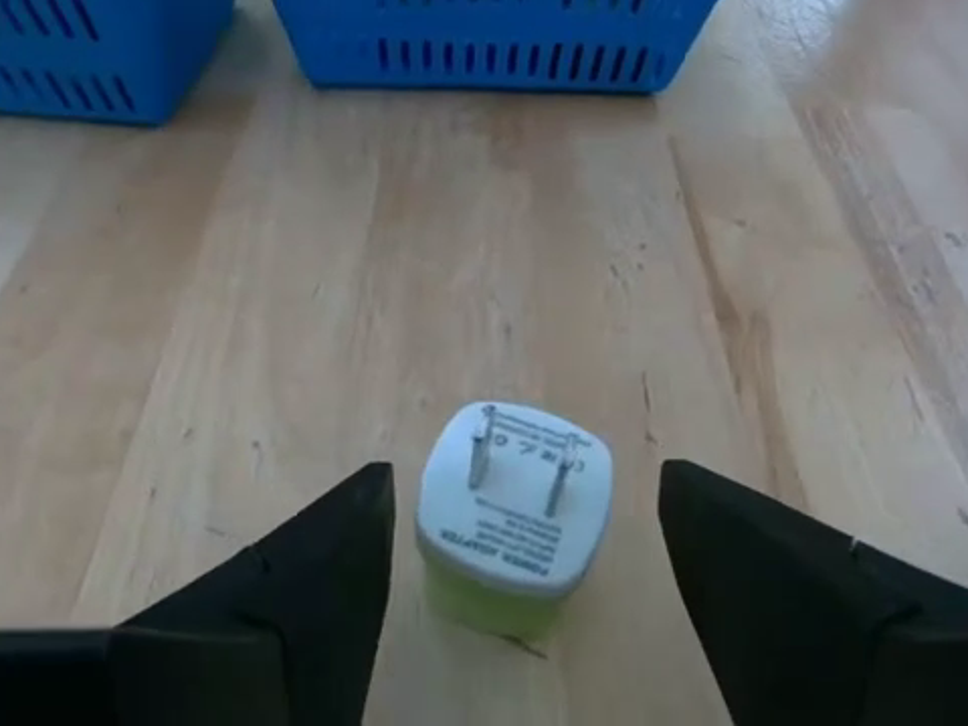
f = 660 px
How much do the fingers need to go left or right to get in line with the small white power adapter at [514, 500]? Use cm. Left by 0.2 cm.
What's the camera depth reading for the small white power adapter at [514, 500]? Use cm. Approximately 10.2 cm.
